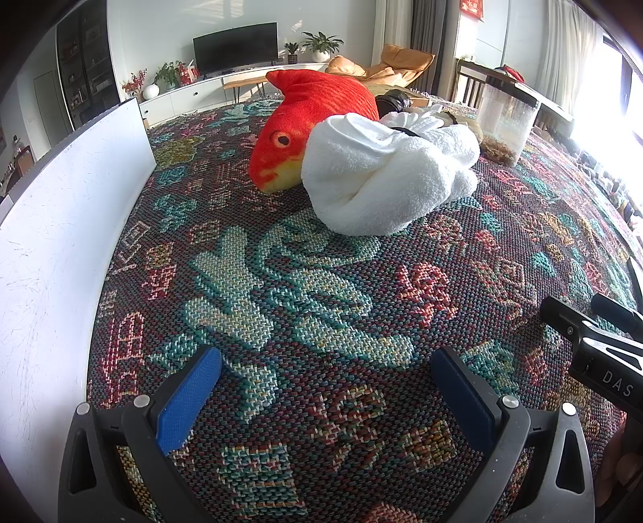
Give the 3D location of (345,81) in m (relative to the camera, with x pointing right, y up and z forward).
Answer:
(0.018, 0.173, 0.169)

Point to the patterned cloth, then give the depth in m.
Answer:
(321, 306), 0.127 m

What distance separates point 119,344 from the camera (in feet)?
0.350

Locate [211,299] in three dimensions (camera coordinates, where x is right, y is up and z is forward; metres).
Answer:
(-0.064, -0.012, 0.128)

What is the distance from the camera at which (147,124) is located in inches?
68.66

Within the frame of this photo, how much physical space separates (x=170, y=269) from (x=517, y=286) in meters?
0.236

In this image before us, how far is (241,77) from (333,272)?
2721 millimetres

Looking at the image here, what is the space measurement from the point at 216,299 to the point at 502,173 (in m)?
0.337

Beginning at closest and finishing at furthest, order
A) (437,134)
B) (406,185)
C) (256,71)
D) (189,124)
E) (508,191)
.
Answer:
(406,185) → (437,134) → (508,191) → (189,124) → (256,71)

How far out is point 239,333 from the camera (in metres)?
0.116

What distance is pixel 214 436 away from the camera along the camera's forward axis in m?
0.086

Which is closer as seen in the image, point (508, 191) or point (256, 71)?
point (508, 191)

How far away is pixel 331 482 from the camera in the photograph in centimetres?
7.6

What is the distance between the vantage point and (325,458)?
0.083 meters

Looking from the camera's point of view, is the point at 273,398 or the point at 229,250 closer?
the point at 273,398

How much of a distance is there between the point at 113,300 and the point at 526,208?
378 millimetres

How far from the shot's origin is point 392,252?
15.1 cm

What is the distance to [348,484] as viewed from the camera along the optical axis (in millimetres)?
75
